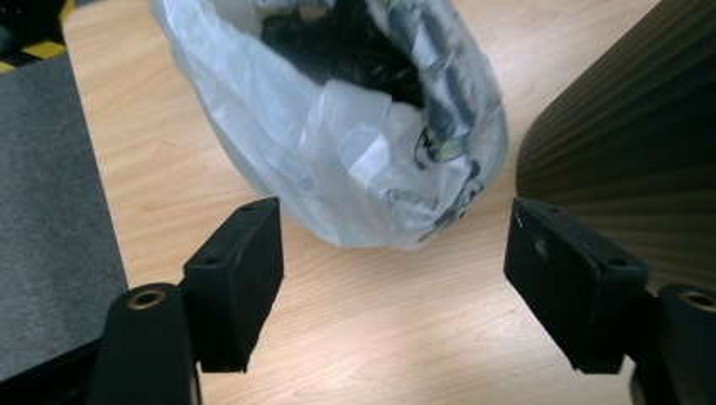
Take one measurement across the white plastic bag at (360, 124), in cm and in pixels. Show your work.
Actual size ≈ 19.0 cm
Edges: (211, 124), (504, 124)
Apparent size = 504 − 211 = 293 px
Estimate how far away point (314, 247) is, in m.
0.370
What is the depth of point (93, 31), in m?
0.401
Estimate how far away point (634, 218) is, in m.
0.185
